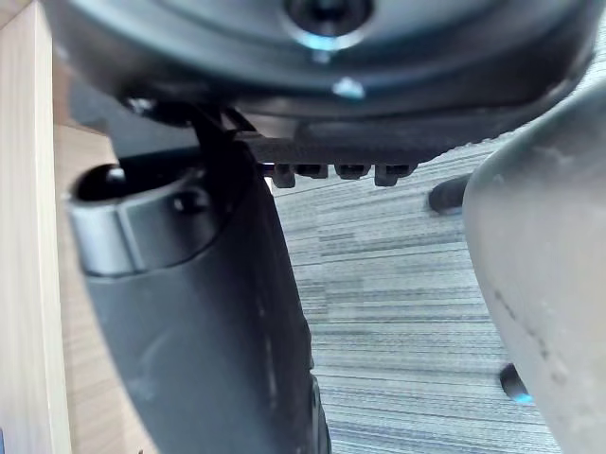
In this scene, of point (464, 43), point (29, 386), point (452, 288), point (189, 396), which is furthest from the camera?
point (452, 288)

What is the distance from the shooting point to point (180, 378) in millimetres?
63

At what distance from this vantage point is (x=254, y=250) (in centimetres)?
6.3

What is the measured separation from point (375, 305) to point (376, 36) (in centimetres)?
63.6

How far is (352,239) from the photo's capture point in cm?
65.5

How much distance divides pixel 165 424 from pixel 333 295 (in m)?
0.621

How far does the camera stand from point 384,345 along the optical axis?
62.5 cm

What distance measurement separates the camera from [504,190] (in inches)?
3.62

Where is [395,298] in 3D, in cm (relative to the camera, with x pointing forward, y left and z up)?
(61.5, -18.5, -14.2)

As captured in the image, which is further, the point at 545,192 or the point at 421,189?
the point at 421,189

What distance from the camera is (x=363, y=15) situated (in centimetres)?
4.0

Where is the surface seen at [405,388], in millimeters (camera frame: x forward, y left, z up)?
(607, -204, -331)

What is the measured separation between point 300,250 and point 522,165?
2.083 feet

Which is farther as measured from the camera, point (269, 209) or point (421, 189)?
point (421, 189)

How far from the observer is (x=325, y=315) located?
2.243 ft

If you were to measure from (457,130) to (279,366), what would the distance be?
7.2 centimetres

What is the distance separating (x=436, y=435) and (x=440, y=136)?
2.346 ft

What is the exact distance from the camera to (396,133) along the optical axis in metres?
0.063

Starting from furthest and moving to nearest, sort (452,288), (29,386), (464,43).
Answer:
(452,288), (29,386), (464,43)

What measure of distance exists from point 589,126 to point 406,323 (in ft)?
1.955

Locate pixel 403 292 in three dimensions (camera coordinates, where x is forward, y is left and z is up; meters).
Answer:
(0.608, -0.201, -0.129)

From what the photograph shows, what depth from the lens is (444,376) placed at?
1.891 feet

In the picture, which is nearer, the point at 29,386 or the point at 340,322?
the point at 29,386
